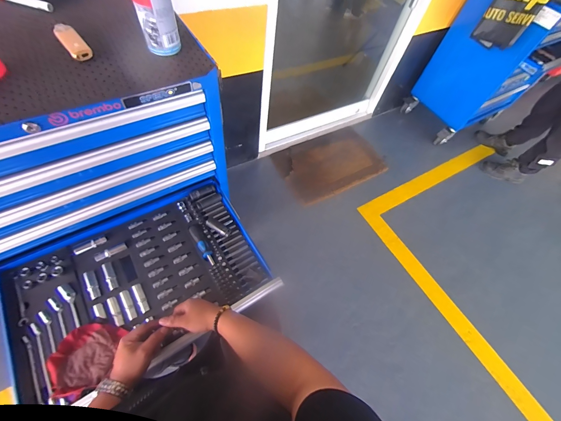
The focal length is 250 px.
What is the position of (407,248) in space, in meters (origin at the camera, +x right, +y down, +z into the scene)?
(0.780, 0.232, 1.554)

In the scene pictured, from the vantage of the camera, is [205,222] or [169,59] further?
[205,222]

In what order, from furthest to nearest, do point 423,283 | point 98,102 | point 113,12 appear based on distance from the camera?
point 423,283 > point 113,12 > point 98,102

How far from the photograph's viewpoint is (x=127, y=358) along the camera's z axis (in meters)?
0.508

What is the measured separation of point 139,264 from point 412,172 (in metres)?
1.727

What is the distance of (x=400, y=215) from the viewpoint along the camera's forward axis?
5.206 feet

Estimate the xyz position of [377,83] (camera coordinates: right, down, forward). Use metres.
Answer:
(0.664, -0.871, 1.741)

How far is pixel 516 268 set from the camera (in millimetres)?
1488

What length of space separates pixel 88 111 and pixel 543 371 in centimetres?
229.3

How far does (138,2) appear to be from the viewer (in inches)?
17.32

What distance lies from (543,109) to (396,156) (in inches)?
34.75

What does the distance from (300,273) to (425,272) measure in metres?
0.783

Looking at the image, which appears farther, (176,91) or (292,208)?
(292,208)

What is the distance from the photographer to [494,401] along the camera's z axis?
3.724 ft

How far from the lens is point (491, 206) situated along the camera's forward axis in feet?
5.138

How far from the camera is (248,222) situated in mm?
1432

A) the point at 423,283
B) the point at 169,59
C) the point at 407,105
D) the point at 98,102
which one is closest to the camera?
the point at 98,102

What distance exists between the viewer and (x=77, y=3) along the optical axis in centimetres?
56.7

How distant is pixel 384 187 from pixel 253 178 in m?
0.842

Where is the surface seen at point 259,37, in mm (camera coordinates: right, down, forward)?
(-84, -698, 1022)

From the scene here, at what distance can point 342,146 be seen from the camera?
73.17 inches

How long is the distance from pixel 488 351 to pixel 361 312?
664mm

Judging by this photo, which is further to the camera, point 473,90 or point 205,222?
point 473,90
